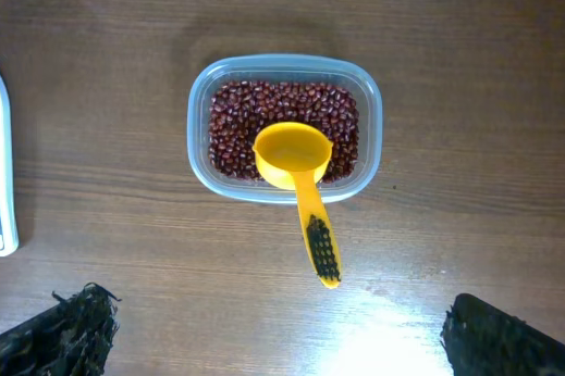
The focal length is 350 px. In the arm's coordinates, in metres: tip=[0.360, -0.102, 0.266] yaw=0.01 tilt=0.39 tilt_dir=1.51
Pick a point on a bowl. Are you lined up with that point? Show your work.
Bowl: at (275, 67)
Spot straight below the gripper: (277, 203)
Error right in the picture ≈ -0.002 m
Error up in the picture ≈ 0.121 m
Picture right, in the arm's axes = (cos(yaw), sin(yaw)) = (cos(0.01), sin(0.01)) = (1.000, 0.010)
Picture up, in the arm's axes = (-sin(yaw), cos(yaw)) = (-0.010, 1.000)
Move = error right × picture right + error up × picture up = -0.002 × (1.000, 0.010) + 0.121 × (-0.010, 1.000) = (-0.003, 0.121) m
Goal = tip + move = (0.360, -0.102) + (-0.003, 0.121) = (0.357, 0.019) m
Length of the move = √((-0.003)² + 0.121²) = 0.121 m
Lined up (within 0.02 m)? 0.121 ≥ 0.02, so no
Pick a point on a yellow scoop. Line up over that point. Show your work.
Yellow scoop: at (292, 148)
Spot straight below the gripper: (277, 203)
Error right in the picture ≈ 0.013 m
Error up in the picture ≈ 0.054 m
Picture right, in the arm's axes = (cos(yaw), sin(yaw)) = (cos(0.01), sin(0.01)) = (1.000, 0.010)
Picture up, in the arm's axes = (-sin(yaw), cos(yaw)) = (-0.010, 1.000)
Move = error right × picture right + error up × picture up = 0.013 × (1.000, 0.010) + 0.054 × (-0.010, 1.000) = (0.012, 0.054) m
Goal = tip + move = (0.360, -0.102) + (0.012, 0.054) = (0.372, -0.048) m
Length of the move = √(0.012² + 0.054²) = 0.055 m
Already lined up (within 0.02 m)? 0.055 ≥ 0.02, so no
